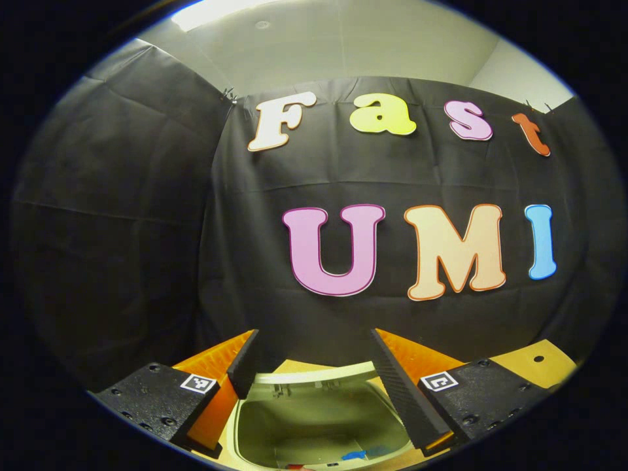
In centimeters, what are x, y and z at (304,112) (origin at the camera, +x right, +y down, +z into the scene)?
(-3.8, -52.5, 66.2)

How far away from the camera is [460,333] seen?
1.492ft

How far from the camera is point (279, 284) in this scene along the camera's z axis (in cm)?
62.8

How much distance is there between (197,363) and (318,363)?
2.150 feet

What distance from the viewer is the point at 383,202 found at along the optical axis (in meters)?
0.562

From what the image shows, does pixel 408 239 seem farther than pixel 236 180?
No

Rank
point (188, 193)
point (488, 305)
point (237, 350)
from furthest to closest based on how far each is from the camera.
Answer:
point (188, 193) → point (488, 305) → point (237, 350)

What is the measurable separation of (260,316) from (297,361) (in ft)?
0.748

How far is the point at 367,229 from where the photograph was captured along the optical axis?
566mm

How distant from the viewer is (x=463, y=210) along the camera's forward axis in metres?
0.492

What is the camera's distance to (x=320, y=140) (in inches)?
24.92

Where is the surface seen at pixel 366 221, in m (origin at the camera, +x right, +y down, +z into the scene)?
(0.145, -0.045, 0.569)

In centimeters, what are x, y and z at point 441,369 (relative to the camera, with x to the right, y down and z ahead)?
(6.4, 7.7, 6.9)

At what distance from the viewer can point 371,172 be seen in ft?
1.902

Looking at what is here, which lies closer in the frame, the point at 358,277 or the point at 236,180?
the point at 358,277

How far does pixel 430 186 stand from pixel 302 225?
1.331ft

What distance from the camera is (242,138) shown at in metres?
0.717

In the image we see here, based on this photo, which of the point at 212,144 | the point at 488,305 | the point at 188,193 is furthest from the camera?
the point at 212,144

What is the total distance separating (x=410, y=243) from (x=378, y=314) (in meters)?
0.246

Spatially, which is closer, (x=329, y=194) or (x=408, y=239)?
(x=408, y=239)

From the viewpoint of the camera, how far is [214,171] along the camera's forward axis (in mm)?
700

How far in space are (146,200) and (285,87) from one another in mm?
772

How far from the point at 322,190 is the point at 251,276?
0.386m
